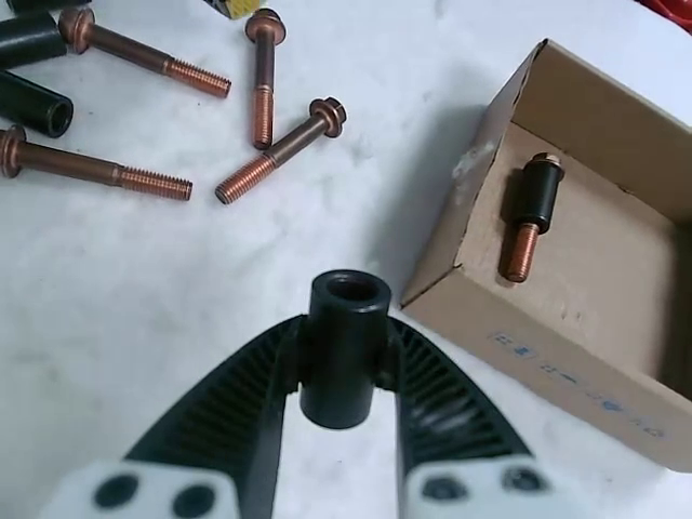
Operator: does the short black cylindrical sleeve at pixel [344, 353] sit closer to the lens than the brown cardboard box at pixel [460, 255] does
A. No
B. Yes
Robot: B
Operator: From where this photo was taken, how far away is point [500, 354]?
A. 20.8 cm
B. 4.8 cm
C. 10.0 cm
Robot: A
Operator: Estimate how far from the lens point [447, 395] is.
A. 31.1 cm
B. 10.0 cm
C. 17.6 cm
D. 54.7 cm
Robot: B
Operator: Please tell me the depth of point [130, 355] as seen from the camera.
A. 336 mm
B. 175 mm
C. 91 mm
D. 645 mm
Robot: B
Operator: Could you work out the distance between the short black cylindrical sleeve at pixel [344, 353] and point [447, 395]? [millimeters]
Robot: 27 mm.
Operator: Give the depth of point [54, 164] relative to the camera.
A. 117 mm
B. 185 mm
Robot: B
